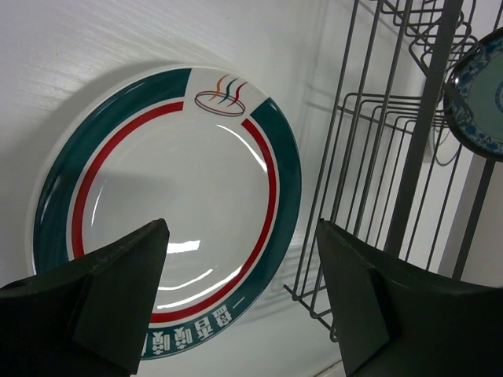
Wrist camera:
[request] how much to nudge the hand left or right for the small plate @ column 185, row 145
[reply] 3.9 cm to the left
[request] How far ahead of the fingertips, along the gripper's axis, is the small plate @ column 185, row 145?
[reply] 7.4 cm
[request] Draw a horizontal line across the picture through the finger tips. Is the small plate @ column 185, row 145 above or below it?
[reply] above
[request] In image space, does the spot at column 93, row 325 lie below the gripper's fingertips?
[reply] yes
